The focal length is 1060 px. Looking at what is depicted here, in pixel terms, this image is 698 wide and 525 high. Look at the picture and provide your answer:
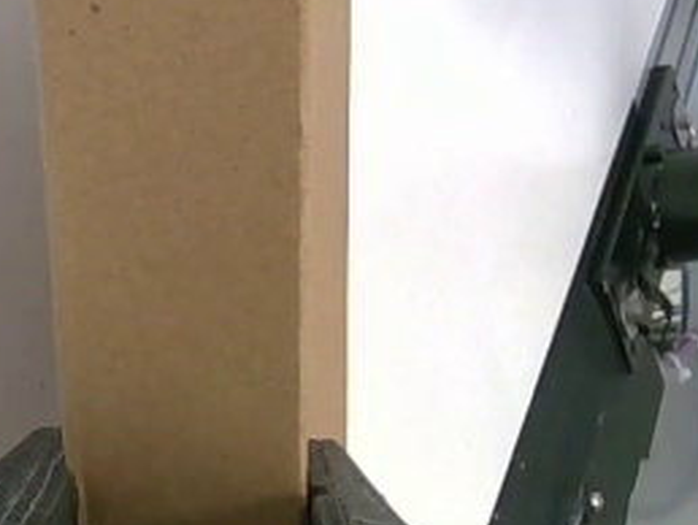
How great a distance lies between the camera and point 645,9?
0.653m

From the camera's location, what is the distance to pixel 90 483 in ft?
0.395

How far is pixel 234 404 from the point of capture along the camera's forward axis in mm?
119

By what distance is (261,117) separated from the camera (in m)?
0.112

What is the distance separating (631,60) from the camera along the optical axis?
62.7 centimetres

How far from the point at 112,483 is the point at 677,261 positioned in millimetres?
524

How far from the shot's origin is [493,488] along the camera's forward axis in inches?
16.77

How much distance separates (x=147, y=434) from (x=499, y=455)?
0.330 meters

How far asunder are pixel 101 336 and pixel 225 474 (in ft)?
0.071

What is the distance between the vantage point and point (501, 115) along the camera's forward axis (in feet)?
1.503

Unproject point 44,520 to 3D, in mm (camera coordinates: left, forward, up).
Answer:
(32, 106, -27)

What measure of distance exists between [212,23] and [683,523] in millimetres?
614

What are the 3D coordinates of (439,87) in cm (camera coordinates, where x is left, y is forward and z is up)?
(-3.3, 40.8, 6.5)

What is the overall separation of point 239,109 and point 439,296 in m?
0.290

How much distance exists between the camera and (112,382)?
11.8cm

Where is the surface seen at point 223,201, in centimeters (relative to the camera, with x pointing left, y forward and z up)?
(1.4, 11.4, 0.6)

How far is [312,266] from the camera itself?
0.119 m
